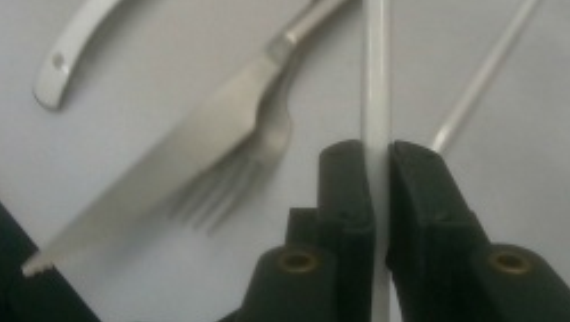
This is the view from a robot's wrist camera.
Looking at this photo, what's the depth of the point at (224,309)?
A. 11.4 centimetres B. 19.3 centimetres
B
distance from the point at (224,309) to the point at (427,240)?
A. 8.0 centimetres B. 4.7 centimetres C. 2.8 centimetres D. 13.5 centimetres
D
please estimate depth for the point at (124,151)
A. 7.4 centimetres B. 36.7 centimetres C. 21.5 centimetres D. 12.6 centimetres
C
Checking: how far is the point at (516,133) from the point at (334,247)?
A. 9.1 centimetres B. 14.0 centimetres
B
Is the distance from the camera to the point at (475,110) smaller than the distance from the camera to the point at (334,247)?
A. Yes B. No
B
